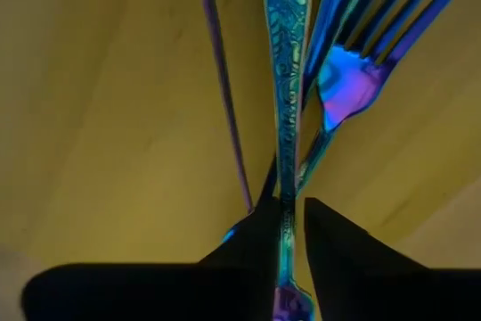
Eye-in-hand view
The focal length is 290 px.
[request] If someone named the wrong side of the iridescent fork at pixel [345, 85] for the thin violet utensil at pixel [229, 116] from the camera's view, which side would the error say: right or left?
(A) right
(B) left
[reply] (A) right
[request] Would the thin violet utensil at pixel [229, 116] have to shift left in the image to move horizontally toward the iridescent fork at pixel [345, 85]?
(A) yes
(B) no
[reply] (B) no
